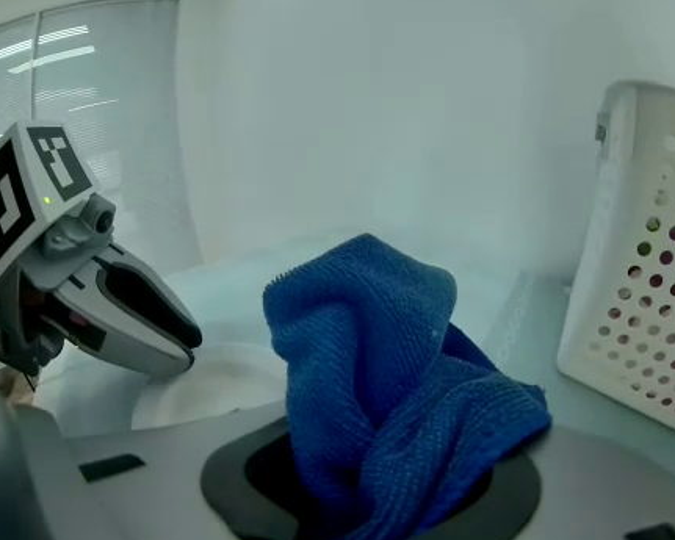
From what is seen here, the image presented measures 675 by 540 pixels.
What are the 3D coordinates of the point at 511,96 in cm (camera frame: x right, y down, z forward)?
(24.9, -26.5, 24.8)

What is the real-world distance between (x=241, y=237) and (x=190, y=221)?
0.97 metres

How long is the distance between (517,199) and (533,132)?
10.6cm

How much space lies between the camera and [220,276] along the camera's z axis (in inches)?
14.19

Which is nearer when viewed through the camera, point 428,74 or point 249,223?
point 428,74

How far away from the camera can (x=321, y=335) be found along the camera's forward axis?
7.1 cm

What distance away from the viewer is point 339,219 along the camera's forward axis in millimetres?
675

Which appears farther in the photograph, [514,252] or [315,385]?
[514,252]

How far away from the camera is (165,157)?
1.50 m

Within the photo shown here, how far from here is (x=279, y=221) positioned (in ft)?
3.15

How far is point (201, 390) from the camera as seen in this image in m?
0.16

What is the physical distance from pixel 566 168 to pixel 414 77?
31.6 cm

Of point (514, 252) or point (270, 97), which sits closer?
point (514, 252)

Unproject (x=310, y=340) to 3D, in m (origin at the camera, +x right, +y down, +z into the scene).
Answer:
(-0.008, 0.022, 0.071)

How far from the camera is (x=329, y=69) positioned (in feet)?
1.69

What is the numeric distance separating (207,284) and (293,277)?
31.4 centimetres

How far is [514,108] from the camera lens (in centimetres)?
25.2

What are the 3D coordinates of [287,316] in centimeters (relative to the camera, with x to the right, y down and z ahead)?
(-1.7, 1.6, 8.1)

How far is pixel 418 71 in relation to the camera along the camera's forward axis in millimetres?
347

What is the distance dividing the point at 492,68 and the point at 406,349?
43.9 cm

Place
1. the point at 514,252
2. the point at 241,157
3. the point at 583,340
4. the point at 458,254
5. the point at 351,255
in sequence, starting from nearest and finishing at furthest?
the point at 351,255, the point at 583,340, the point at 514,252, the point at 458,254, the point at 241,157

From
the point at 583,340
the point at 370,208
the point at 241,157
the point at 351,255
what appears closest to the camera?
the point at 351,255

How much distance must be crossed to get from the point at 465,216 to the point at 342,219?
360 mm
